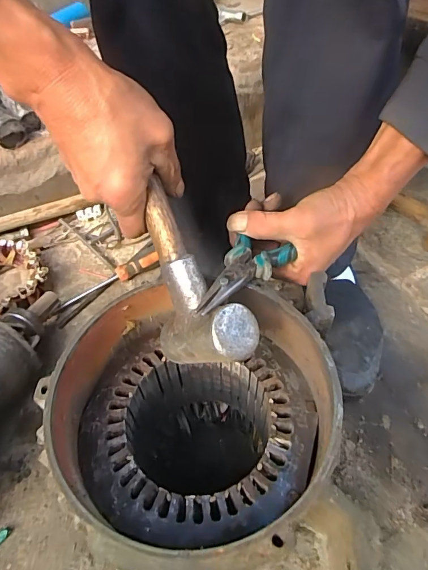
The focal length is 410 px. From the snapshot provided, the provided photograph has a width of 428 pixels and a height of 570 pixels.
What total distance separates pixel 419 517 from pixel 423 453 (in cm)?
6.8

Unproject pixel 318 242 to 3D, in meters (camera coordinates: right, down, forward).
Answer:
(0.088, -0.036, 0.349)

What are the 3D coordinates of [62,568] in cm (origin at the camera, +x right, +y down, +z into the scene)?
(-15.5, 29.0, 42.4)

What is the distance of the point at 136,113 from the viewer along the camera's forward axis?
0.901 feet

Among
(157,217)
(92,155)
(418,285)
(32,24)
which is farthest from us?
(418,285)

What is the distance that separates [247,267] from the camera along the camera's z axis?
1.077 ft

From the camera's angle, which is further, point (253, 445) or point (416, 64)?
point (253, 445)

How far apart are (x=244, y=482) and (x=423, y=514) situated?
0.25 m

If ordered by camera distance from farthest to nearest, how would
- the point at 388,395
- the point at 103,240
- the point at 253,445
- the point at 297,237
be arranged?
1. the point at 103,240
2. the point at 388,395
3. the point at 253,445
4. the point at 297,237

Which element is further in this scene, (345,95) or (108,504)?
(345,95)

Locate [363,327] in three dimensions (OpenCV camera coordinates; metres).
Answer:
(0.195, 0.056, 0.541)

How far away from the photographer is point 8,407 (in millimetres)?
503

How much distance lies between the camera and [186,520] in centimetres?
28.4

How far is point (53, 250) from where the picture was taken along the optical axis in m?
0.75

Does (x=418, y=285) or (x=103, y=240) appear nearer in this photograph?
(x=418, y=285)

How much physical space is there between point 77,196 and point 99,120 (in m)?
0.54

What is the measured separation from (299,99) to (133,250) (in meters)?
0.44

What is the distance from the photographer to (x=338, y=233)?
0.35 m

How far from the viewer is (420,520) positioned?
1.381 ft

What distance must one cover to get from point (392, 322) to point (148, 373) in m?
0.39

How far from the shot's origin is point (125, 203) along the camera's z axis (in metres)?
0.29

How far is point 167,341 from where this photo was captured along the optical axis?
0.34 metres

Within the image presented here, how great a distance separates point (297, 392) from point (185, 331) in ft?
0.36
